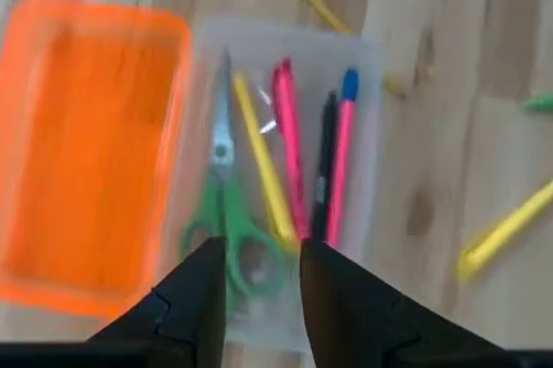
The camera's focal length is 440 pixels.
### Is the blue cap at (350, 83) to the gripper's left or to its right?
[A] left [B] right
[B] right

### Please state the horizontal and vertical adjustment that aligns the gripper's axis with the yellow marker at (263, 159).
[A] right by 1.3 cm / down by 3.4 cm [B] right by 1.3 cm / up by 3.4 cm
[A] right by 1.3 cm / down by 3.4 cm

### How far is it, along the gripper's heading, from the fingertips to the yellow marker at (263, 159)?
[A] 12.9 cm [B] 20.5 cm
[B] 20.5 cm

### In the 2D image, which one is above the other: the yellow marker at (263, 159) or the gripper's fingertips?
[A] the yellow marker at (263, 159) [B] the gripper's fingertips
[A] the yellow marker at (263, 159)

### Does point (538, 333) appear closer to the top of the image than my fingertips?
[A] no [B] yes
[A] no

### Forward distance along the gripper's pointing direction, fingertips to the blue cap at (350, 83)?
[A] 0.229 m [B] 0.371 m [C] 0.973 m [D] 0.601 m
[A] 0.229 m

